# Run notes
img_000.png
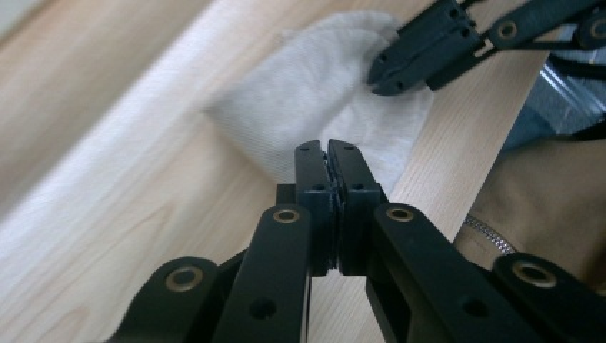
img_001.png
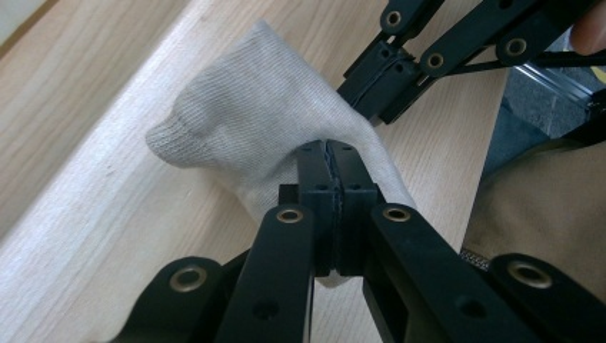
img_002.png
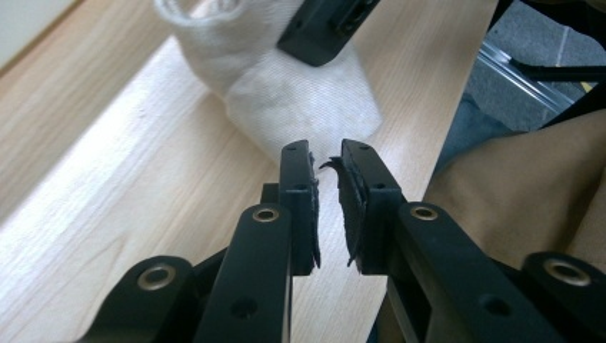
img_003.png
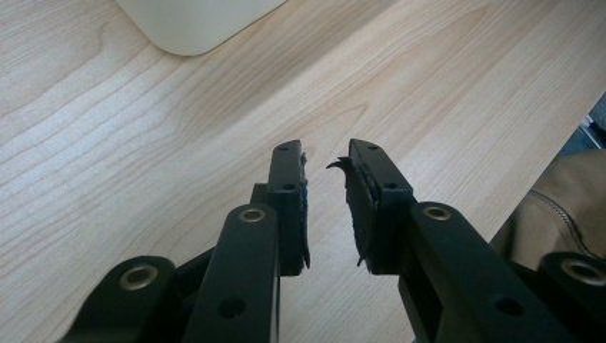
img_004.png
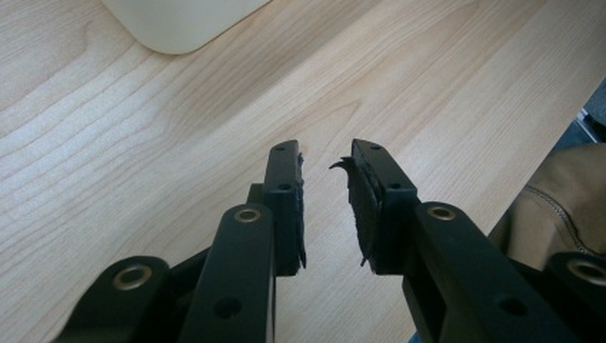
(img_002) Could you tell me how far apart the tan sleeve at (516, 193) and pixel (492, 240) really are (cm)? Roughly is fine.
Approximately 4 cm

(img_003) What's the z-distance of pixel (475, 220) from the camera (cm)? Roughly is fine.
Approximately 21 cm

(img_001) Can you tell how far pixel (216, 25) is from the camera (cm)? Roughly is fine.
Approximately 15 cm

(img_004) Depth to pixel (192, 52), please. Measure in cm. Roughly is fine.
Approximately 18 cm

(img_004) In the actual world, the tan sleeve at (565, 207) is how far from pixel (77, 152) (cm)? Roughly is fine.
Approximately 35 cm

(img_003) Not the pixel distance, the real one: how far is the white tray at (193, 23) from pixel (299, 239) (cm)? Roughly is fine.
Approximately 13 cm

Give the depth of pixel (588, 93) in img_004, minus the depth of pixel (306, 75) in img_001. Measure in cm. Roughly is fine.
17 cm

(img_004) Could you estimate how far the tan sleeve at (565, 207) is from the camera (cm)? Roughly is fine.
Approximately 25 cm

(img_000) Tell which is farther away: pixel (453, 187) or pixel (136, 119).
Pixel (453, 187)

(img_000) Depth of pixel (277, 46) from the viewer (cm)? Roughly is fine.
Approximately 15 cm

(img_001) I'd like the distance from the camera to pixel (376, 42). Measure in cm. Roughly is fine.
Approximately 11 cm

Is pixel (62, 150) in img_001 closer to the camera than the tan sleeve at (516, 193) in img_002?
Yes

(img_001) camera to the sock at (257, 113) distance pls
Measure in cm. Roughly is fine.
Approximately 8 cm

